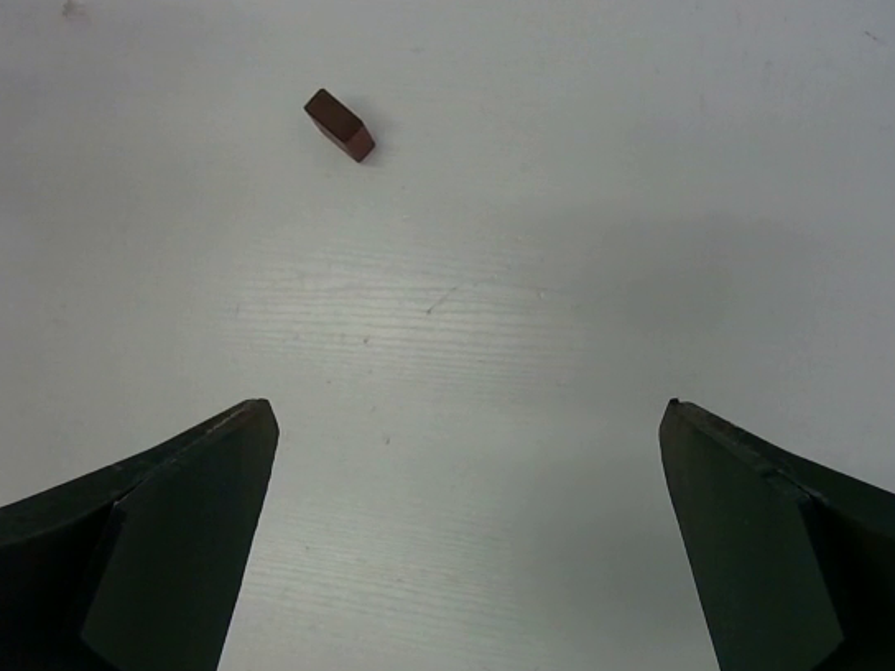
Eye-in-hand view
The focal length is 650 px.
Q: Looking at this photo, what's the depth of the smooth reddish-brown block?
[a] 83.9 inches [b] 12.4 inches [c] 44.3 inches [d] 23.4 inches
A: [b] 12.4 inches
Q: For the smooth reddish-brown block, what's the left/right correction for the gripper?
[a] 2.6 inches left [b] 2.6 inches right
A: [a] 2.6 inches left
